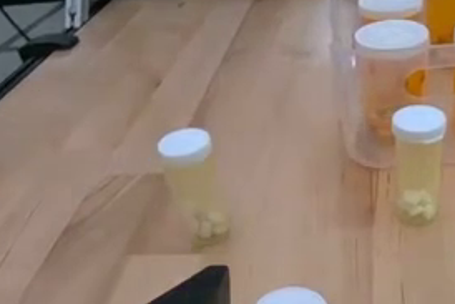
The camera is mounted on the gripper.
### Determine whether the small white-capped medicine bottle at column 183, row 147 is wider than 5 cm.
No.

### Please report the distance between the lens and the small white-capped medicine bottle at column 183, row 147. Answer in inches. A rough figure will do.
Around 10 in.

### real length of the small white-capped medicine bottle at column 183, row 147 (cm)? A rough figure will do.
Around 6 cm.

